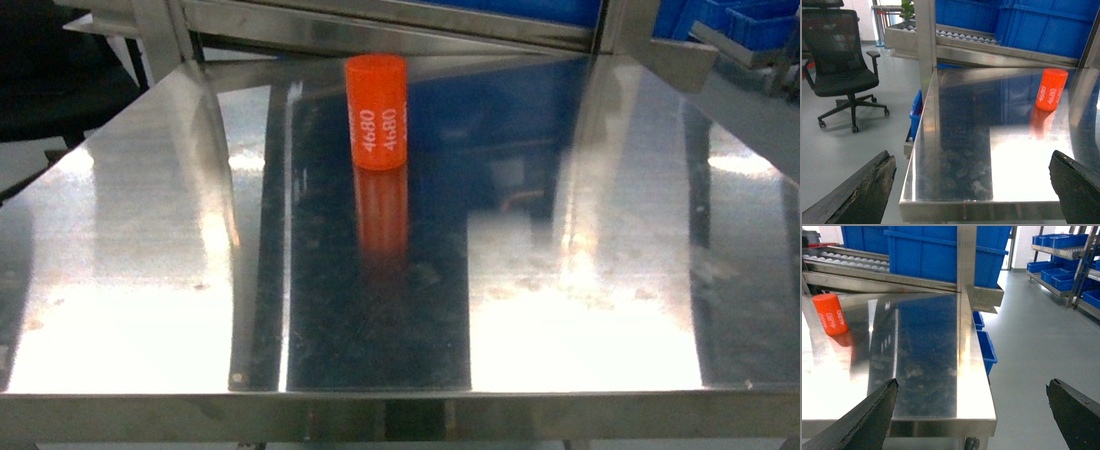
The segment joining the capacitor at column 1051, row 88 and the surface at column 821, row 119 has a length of 198.1 centimetres.
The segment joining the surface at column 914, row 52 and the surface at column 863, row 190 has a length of 71.5 centimetres.
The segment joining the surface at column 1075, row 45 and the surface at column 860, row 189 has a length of 91.5 centimetres.
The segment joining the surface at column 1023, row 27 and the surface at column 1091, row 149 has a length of 58.6 centimetres.
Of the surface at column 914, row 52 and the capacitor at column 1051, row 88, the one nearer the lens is the capacitor at column 1051, row 88.
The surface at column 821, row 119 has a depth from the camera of 174.1 centimetres.
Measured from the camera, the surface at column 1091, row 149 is 30.5 centimetres away.
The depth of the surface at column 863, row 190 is 7.3 centimetres.
